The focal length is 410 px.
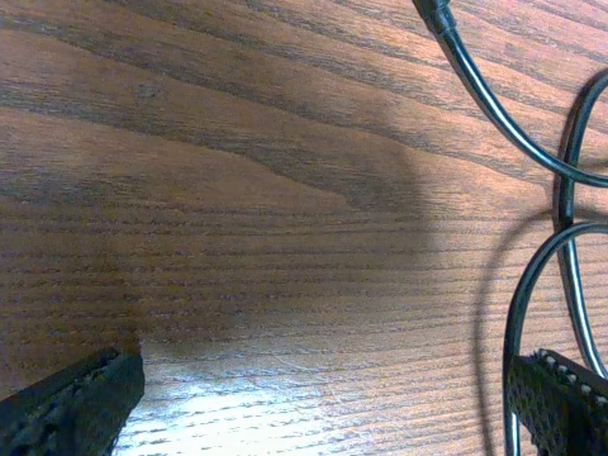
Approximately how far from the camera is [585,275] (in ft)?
0.504

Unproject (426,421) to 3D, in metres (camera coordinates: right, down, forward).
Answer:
(0.040, 0.063, 0.131)

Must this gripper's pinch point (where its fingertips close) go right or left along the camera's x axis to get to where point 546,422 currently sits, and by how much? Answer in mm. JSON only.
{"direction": "right", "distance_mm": 42}

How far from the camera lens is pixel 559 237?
0.462ft

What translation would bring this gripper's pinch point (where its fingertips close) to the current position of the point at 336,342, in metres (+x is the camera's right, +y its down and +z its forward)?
(0.005, -0.001, 0.024)

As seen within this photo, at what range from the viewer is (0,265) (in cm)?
9.3

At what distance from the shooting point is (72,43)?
0.096m

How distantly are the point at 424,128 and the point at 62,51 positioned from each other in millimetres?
98

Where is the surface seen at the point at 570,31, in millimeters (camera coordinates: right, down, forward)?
(101, -75, 148)

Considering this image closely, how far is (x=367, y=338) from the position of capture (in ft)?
0.403

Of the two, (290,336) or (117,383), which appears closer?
(117,383)

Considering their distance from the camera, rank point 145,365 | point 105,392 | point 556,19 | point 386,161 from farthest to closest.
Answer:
point 556,19
point 386,161
point 145,365
point 105,392

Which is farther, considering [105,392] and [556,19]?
[556,19]

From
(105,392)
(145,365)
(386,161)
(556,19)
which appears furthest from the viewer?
(556,19)

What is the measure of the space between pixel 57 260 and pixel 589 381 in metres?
0.114

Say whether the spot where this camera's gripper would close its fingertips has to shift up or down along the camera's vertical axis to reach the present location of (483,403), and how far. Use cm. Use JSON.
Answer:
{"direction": "down", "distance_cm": 2.7}

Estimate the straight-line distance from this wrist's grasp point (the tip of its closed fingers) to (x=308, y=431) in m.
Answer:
0.033

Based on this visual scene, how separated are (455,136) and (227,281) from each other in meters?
0.085

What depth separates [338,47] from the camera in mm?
118

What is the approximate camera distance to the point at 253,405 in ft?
0.367

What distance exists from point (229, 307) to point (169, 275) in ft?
0.057

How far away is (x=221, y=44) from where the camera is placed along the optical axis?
107 mm

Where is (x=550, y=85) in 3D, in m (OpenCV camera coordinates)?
(0.091, -0.053, 0.145)

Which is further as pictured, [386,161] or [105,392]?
[386,161]

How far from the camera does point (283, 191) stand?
11.3cm

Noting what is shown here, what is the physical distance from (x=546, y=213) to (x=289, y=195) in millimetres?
99
